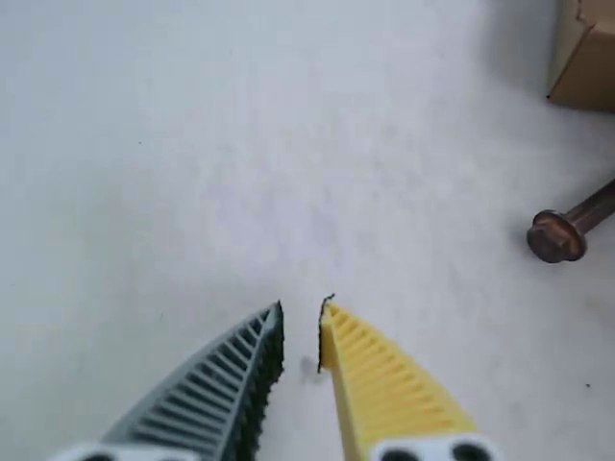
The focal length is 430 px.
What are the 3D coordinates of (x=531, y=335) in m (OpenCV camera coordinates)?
(0.080, 0.037, 0.155)

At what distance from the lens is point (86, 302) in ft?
0.58

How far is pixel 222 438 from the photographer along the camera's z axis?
8.1 centimetres

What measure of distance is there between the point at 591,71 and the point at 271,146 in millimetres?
131

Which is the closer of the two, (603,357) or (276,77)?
(603,357)

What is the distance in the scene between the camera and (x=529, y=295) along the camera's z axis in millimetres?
160

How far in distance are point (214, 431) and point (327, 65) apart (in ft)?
0.58

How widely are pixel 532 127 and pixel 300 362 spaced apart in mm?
139

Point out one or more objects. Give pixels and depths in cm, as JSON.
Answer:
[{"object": "bolt", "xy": [567, 230], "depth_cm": 14.0}, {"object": "box", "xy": [586, 58], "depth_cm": 16.3}]

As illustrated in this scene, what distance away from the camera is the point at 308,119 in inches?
7.87

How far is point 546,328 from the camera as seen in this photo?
0.15 meters

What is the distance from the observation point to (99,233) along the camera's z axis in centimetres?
18.9

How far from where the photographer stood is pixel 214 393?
0.300ft

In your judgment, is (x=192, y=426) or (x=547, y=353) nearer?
(x=192, y=426)

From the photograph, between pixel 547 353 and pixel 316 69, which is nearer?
pixel 547 353

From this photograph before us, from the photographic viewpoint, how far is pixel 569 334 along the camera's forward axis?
0.505 feet

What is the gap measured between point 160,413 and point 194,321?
0.08 m

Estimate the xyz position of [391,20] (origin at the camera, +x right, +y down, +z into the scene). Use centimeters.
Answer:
(4.2, -10.5, 21.7)
